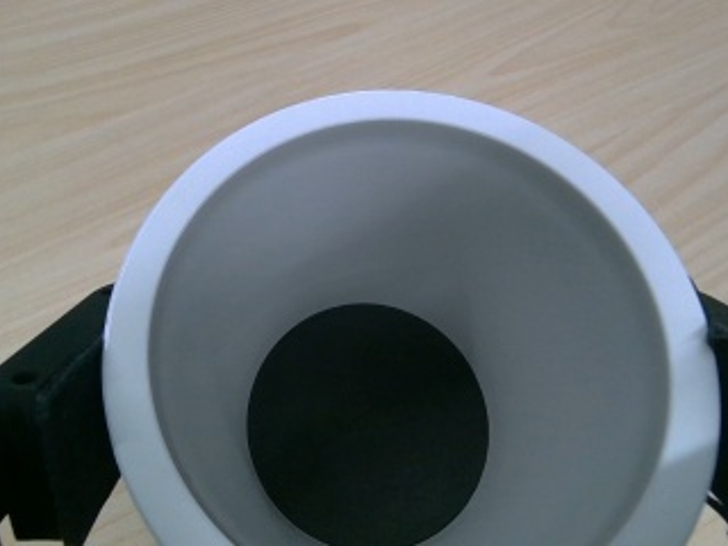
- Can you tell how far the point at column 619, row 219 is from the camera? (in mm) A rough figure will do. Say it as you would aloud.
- Eighty-one millimetres
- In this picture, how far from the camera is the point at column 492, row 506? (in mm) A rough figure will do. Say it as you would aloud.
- One hundred one millimetres
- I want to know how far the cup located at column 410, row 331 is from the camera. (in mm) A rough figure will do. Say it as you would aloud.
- One hundred forty-one millimetres
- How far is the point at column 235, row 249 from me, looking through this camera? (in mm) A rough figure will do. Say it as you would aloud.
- Ninety-one millimetres
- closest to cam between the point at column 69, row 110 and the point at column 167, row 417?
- The point at column 167, row 417
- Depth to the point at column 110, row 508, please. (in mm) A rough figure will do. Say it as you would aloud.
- One hundred thirty-seven millimetres
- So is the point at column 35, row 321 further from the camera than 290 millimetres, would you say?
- No
